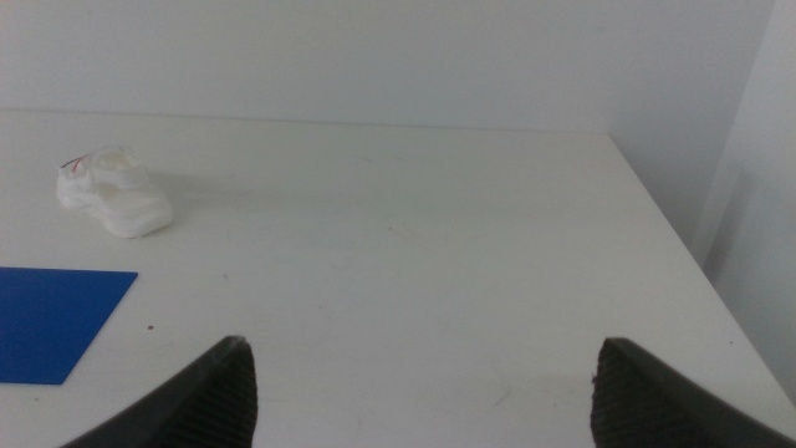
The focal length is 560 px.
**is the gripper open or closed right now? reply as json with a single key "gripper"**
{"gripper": "open"}

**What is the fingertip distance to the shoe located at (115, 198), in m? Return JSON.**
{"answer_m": 0.395}

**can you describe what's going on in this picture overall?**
it's a mostly bare white tabletop with pale walls behind it and on the right, and a few small marks on the surface. over on the left there's a crumpled-looking white object with a bit of red on it, and a flat blue piece cut off by the edge of the frame. two dark gripper fingers poke in at the bottom.

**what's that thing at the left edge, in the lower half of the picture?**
a flat blue mat or panel

